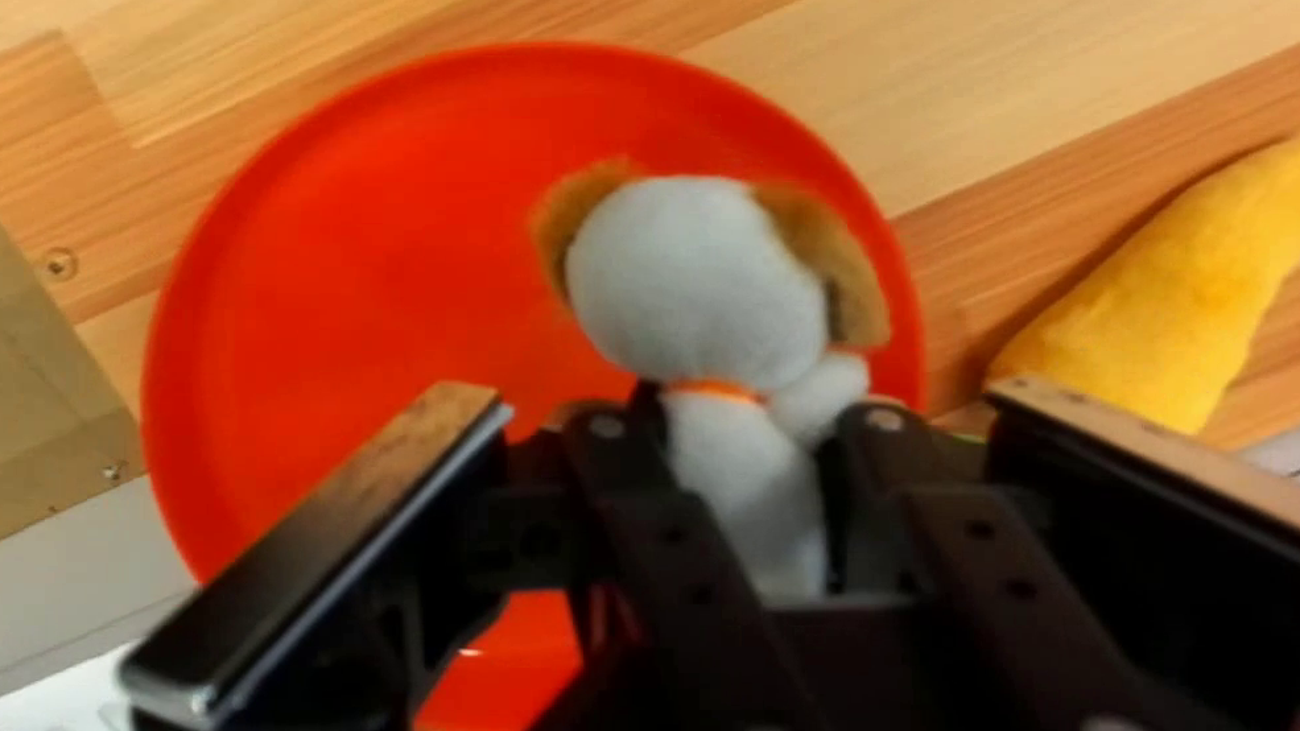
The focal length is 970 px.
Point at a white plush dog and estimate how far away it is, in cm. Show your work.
Pixel: (713, 272)
Endpoints: (663, 406), (872, 273)
Span in the image = √((872 - 663)² + (406 - 273)²) = 248 px
True span ≈ 4.0 cm
Depth = focal length · true span / span in the image = 970 · 4.0 / 248 = 15.6 cm
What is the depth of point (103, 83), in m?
0.209
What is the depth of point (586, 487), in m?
0.115
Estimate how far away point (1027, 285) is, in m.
0.247
